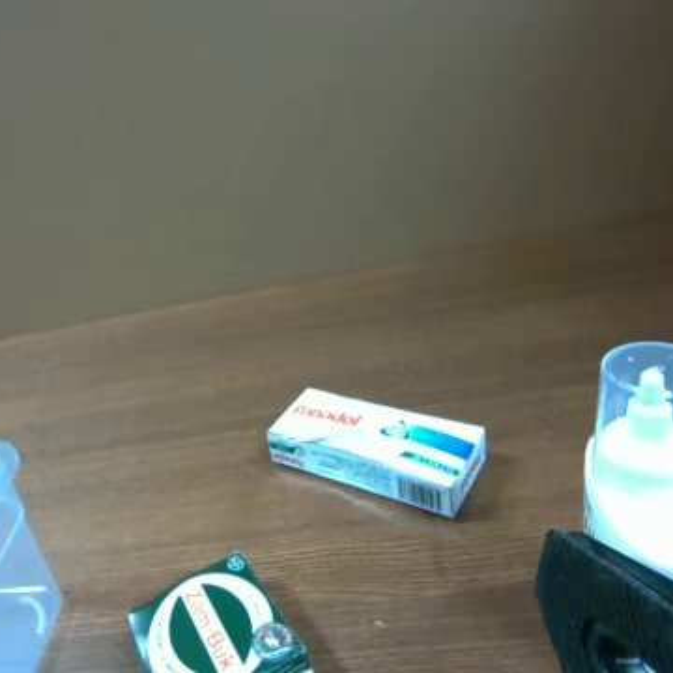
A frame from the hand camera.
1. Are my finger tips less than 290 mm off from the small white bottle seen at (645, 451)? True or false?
True
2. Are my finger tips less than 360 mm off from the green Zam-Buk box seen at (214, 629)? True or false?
True
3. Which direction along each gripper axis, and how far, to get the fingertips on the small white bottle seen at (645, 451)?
113 mm to the right, 35 mm down and 78 mm forward
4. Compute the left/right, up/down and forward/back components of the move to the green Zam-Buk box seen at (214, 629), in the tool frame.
22 mm to the left, 153 mm down and 113 mm forward
